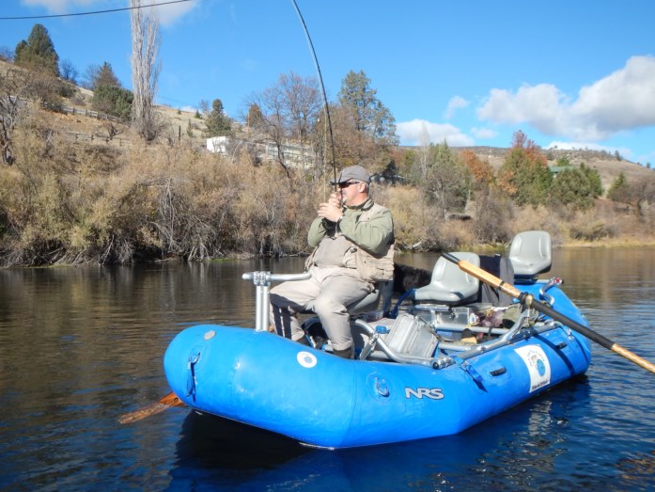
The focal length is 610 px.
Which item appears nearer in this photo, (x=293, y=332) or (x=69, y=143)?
(x=293, y=332)

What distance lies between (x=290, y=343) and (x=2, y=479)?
7.04 feet

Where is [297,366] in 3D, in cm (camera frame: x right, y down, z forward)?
(-21, 85, 433)

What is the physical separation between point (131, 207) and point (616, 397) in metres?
25.3

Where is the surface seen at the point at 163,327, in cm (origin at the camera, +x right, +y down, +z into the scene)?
(-269, 134, 1002)

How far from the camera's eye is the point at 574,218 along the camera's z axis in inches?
2225

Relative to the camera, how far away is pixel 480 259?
731 centimetres

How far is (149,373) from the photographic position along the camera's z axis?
6.89 metres

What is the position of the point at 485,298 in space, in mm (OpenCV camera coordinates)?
(1865, 622, 7318)

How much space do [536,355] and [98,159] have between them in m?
32.0

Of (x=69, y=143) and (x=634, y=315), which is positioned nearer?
(x=634, y=315)

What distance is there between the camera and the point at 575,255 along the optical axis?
3727 cm

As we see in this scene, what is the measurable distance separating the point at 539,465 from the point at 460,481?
76cm

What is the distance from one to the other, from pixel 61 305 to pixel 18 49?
6593 cm

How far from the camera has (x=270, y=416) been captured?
4308 millimetres

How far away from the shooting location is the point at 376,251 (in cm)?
518

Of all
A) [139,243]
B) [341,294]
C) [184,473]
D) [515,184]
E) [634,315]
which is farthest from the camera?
[515,184]

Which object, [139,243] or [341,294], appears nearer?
[341,294]

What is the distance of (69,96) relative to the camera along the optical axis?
6204cm

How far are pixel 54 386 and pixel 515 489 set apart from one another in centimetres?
468

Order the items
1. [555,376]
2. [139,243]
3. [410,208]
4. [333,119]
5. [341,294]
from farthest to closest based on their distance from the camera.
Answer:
[333,119] > [410,208] > [139,243] > [555,376] > [341,294]

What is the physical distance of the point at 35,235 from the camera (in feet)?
85.4

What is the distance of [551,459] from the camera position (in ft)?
15.5
